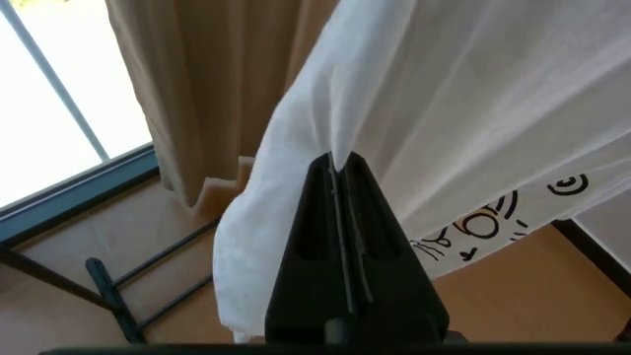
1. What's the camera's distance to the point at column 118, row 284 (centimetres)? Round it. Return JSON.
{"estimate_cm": 106}
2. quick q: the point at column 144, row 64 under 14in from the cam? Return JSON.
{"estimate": false}
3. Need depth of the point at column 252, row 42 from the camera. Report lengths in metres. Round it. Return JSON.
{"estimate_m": 0.78}
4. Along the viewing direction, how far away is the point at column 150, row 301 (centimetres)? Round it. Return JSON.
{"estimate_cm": 106}
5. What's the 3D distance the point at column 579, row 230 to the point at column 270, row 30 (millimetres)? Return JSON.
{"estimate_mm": 1750}
